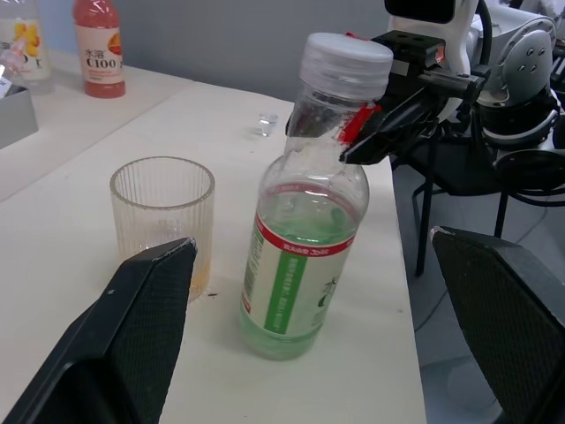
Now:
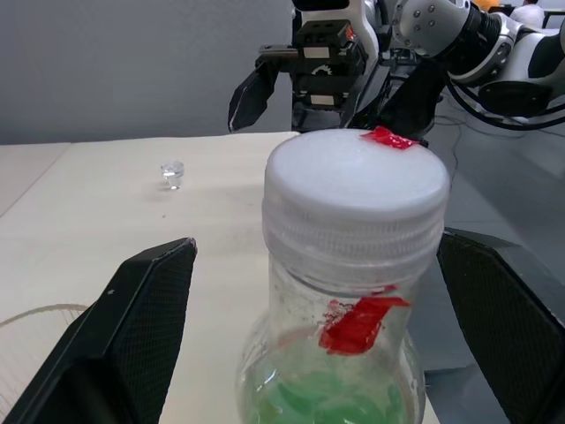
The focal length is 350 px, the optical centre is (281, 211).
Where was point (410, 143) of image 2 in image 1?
moved
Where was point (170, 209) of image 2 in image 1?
[257, 149]
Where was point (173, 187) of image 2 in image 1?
[264, 134]
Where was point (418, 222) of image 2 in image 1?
moved
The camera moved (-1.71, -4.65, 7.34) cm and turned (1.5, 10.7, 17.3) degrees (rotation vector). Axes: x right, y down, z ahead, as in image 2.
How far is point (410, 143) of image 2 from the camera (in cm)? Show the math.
In image 1: it moved, so can't triangulate
Depth ≈ 8.3 cm
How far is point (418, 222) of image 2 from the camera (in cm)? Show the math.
In image 1: it moved, so can't triangulate
Depth ≈ 7.4 cm
